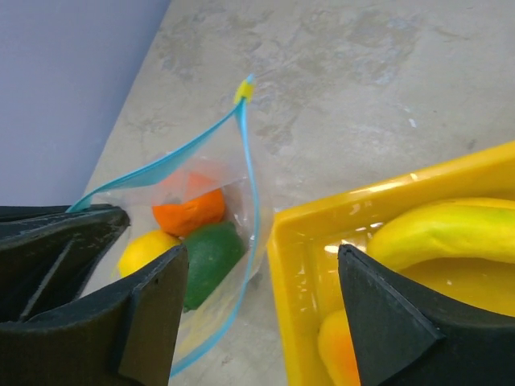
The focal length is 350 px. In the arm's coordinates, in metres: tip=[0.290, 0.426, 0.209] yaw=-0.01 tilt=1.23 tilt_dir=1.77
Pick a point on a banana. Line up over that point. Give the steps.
Banana: at (503, 231)
Spot straight below the gripper: (371, 294)
Offset right in the image ≈ 0.098 m
Offset up in the image ≈ 0.026 m
Image right, in the arm's axes = (cos(yaw), sin(yaw)) = (cos(-0.01), sin(-0.01)) = (1.000, -0.010)
Image up, in the arm's axes = (-sin(yaw), cos(yaw)) = (0.010, 1.000)
Move = offset right * image right + offset up * image up = 0.098 * (1.000, -0.010) + 0.026 * (0.010, 1.000) = (0.098, 0.025) m
New position = tip + move = (0.290, 0.426) + (0.098, 0.025) = (0.388, 0.451) m
Length of the move = sqrt(0.098^2 + 0.025^2) = 0.101 m
Lined up before moving (within 0.02 m)? 0.101 >= 0.02, so no
